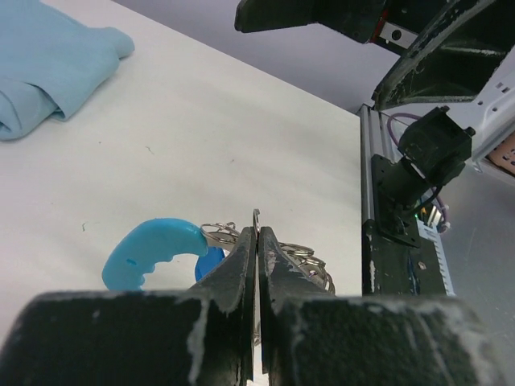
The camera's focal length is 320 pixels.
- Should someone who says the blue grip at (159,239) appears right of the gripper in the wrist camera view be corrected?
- yes
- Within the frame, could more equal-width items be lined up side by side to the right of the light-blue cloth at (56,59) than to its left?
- yes
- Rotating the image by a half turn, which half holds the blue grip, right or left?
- right
